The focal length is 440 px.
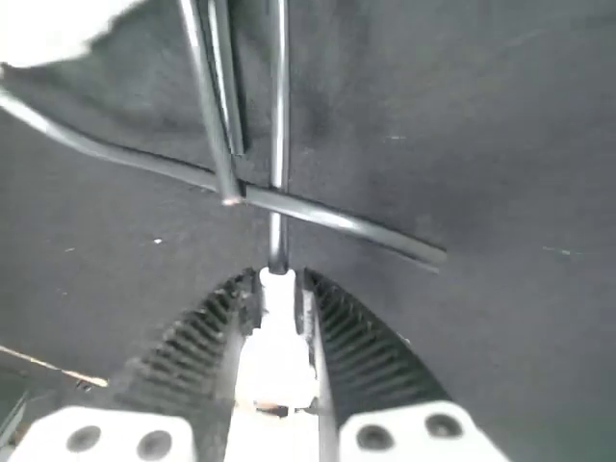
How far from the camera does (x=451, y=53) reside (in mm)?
117

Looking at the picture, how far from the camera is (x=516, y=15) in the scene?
11.1 centimetres

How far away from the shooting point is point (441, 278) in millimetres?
158

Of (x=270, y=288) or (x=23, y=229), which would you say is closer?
(x=270, y=288)

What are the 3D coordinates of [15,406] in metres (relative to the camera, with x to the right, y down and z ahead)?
(-0.126, 0.080, 0.191)

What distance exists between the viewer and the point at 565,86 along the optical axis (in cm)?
12.0

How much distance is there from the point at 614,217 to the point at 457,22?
0.274 feet

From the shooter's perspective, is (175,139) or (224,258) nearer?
(175,139)

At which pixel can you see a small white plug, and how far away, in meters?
[276, 337], 0.130 meters

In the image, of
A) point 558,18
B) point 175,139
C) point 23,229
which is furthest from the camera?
point 23,229

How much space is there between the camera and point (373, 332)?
0.10m

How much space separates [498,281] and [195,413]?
0.392 ft

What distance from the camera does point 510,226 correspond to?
5.73 inches

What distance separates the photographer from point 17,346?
0.19 m

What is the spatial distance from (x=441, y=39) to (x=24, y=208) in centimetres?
14.4

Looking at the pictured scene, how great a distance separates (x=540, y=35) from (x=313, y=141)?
66mm

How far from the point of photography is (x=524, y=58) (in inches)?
4.60

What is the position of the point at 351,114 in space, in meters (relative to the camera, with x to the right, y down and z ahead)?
(0.014, -0.032, 0.128)
